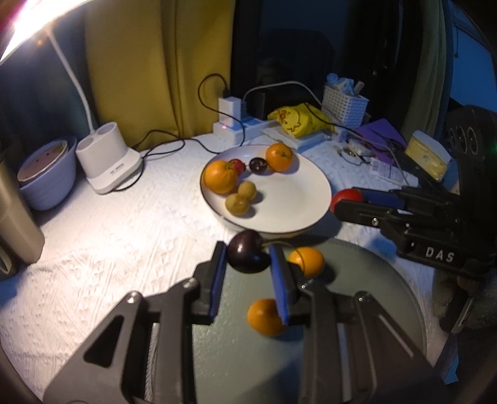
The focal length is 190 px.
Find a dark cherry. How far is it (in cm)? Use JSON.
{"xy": [248, 252], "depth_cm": 10.9}
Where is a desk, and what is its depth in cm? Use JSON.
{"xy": [124, 223], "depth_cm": 21.3}
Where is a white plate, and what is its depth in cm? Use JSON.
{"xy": [311, 198], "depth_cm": 25.8}
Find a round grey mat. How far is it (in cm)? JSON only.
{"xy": [382, 282], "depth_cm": 17.3}
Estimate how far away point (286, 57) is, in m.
0.427
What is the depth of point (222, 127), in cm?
36.8
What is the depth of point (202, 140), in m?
0.375
